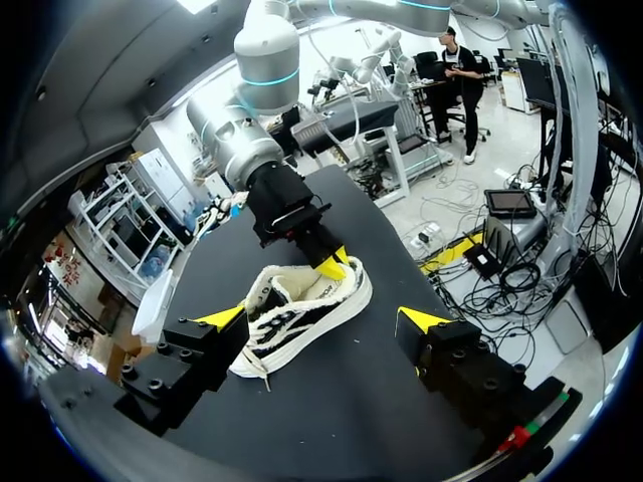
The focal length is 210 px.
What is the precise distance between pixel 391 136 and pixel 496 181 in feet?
3.21

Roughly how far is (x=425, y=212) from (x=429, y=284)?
51.87 inches

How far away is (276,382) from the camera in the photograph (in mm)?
246

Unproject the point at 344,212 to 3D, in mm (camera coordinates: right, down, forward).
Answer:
(46, -53, 475)

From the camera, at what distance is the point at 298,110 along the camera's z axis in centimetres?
335.8

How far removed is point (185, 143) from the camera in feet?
12.57

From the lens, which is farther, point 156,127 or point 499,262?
point 156,127

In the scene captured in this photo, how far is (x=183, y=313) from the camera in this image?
1.550 feet

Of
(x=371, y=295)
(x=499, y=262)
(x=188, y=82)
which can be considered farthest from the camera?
(x=188, y=82)

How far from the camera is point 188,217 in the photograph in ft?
10.83

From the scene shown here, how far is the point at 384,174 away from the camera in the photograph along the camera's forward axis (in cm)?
185.9

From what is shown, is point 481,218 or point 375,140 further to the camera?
point 375,140

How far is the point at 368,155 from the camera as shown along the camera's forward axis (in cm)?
210.9

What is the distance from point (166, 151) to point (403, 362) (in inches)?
199.35

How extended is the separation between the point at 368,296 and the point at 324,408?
0.17m

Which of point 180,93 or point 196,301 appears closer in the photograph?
point 196,301

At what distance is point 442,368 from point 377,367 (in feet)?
0.60

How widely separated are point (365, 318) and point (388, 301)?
40 mm

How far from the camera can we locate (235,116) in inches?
10.43

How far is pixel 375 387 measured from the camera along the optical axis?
19.5cm

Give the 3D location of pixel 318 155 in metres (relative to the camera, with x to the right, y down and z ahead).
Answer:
(-0.030, -0.540, 1.347)

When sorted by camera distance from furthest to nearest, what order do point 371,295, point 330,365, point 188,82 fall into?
1. point 188,82
2. point 371,295
3. point 330,365

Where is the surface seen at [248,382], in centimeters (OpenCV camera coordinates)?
(-11.7, 22.8, 25.9)
